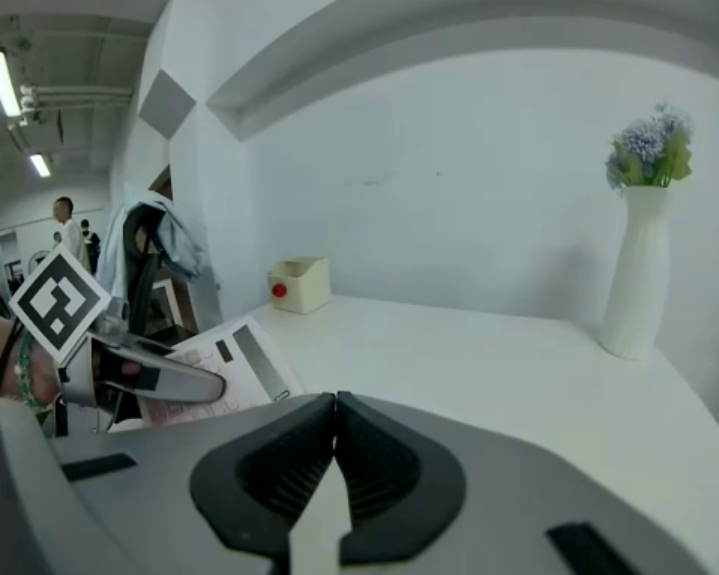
What's the range from the camera to the surface at (x=455, y=239), in centimeters? A rough figure will do. Write numbers in words.
Answer: fifty centimetres
What's the range from the camera to the surface at (x=452, y=257), in centimeters? A rough figure will do. Write numbers in words.
Answer: fifty-two centimetres
What's the range from the camera to the surface at (x=353, y=337), in centimeters? A rough figure will do. Write numbers in words.
Answer: thirty-eight centimetres
What's the range from the camera to the surface at (x=249, y=397), in centimeters? A rough figure will do. Write numbers in words.
Answer: eighteen centimetres
What's the range from the camera to the surface at (x=189, y=314), in centimeters? A rough figure will do. Write numbers in words.
Answer: one hundred thirty centimetres
What's the range from the camera to the surface at (x=466, y=364), in centimeters? A rough figure will do. Write numbers in words.
Answer: twenty-eight centimetres
depth of the surface at (x=445, y=204)
Measure in centimeters. A rough figure will do. Write numbers in words.
Answer: forty-nine centimetres
